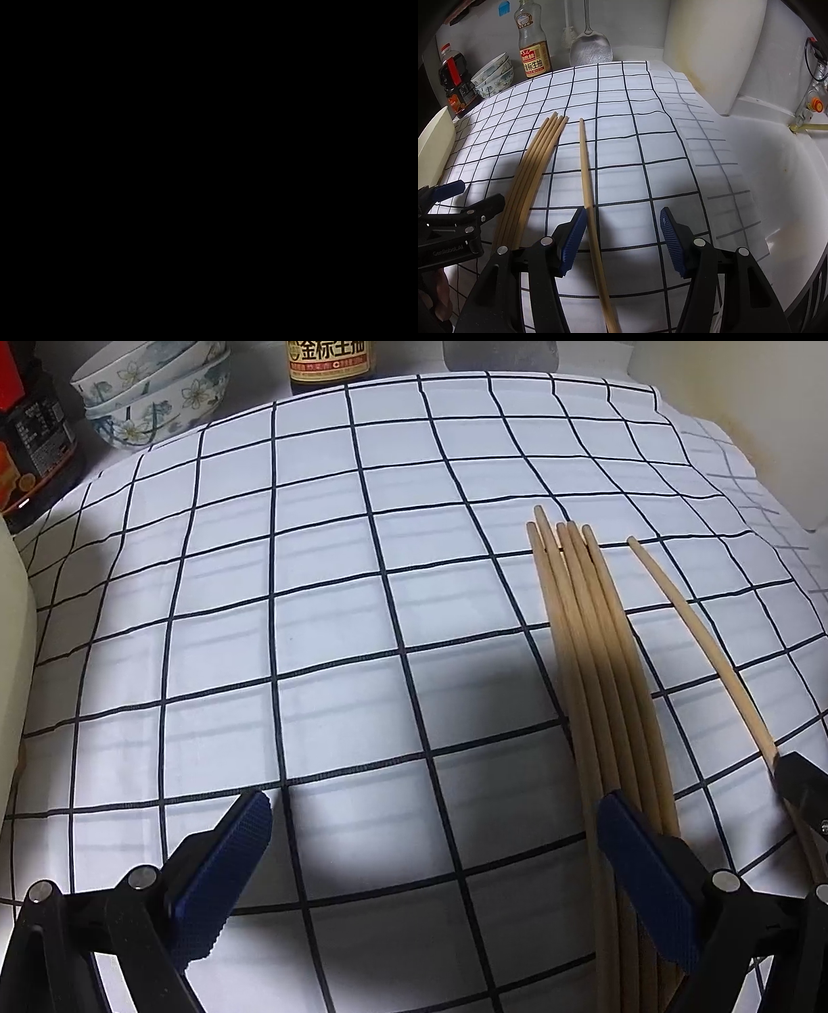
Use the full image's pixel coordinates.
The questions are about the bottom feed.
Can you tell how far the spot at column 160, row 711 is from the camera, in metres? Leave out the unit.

0.14

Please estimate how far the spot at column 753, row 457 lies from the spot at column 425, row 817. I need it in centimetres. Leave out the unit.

38

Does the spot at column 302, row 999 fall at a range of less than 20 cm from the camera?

Yep

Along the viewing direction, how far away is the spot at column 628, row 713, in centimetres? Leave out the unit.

13

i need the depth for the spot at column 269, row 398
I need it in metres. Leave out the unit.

0.26

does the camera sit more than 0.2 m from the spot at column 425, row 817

Nope

